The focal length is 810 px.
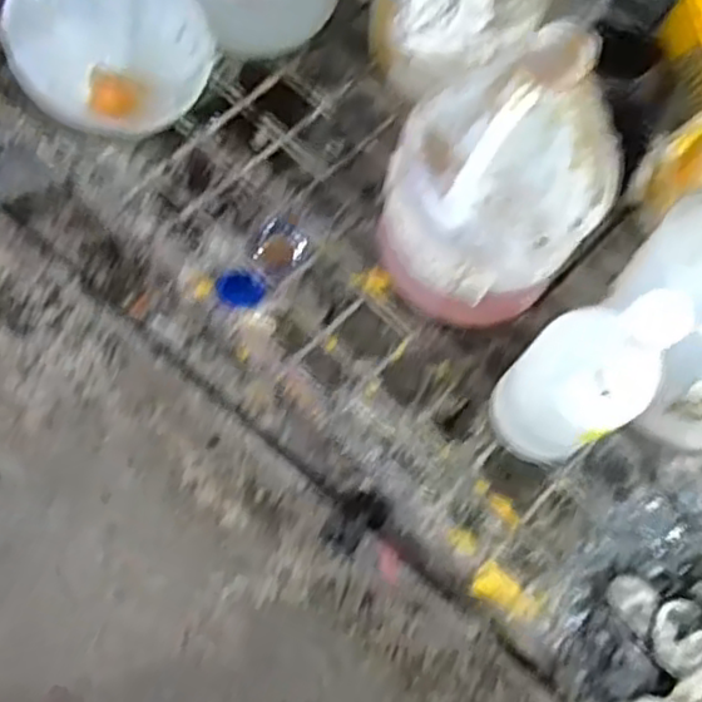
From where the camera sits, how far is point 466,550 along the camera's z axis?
0.67m

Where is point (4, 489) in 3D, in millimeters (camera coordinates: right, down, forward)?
(-569, 219, 1383)

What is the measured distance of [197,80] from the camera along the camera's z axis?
0.72 meters

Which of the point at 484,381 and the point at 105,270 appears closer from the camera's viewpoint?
the point at 484,381

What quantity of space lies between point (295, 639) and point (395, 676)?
0.17m

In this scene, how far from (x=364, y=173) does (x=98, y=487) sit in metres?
0.88

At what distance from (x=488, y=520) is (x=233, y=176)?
376mm

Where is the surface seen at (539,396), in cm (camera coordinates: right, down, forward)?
(13.4, 3.0, 58.4)

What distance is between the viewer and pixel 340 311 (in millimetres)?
730

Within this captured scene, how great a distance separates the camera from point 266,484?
1406 mm

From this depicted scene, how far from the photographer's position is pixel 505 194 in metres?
0.55

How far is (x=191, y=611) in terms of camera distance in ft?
4.53

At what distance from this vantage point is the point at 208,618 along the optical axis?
1379mm

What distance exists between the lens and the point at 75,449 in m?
1.40

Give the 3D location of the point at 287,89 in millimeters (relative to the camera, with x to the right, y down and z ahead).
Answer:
(-62, -259, 776)

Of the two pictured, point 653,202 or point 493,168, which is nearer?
point 493,168

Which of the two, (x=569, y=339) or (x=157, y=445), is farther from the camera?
(x=157, y=445)

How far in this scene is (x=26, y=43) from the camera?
0.65 metres

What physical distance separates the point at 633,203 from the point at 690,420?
172mm

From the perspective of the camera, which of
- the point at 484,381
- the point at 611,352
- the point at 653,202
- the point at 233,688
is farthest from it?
the point at 233,688

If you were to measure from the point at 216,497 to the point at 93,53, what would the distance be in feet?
2.84

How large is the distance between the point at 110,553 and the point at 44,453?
0.20 meters

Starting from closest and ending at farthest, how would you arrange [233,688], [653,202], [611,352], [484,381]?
[611,352]
[653,202]
[484,381]
[233,688]
